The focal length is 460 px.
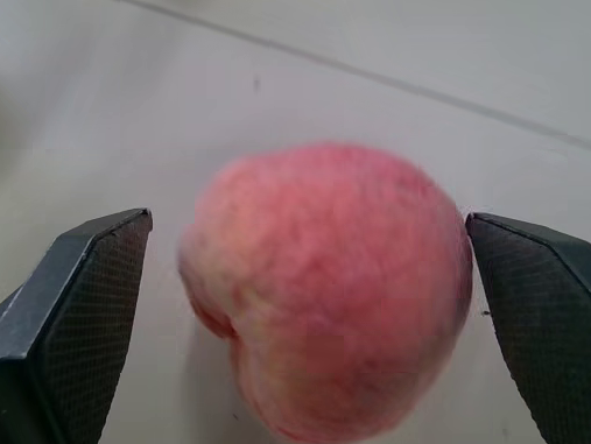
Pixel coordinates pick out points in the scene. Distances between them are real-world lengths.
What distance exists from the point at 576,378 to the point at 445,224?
0.102ft

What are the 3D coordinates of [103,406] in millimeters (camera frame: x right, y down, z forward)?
(-31, 29, 72)

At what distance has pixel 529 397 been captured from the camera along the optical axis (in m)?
0.079

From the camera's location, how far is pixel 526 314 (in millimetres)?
80

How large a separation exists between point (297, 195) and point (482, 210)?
7.9 centimetres

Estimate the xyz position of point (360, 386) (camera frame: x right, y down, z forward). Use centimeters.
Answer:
(1.0, 2.6, 7.4)

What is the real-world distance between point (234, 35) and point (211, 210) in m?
0.124

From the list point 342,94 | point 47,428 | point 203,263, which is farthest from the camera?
point 342,94

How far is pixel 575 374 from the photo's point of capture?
0.226 ft

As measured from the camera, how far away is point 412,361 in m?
0.077

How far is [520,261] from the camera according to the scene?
3.22 inches

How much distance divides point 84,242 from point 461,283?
66 mm

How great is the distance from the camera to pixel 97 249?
0.236ft

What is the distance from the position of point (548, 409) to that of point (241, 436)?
0.195 ft

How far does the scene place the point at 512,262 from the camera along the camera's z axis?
8.4cm

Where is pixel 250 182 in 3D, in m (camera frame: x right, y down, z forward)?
(-0.009, -0.007, 0.085)

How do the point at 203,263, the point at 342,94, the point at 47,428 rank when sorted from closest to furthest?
the point at 47,428, the point at 203,263, the point at 342,94

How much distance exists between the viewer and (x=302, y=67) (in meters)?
0.173

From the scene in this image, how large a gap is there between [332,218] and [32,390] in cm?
4.9

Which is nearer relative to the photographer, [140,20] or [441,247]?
[441,247]

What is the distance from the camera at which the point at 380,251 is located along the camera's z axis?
76 millimetres

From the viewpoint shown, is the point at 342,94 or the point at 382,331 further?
the point at 342,94

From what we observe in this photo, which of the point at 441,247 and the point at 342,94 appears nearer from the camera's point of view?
the point at 441,247
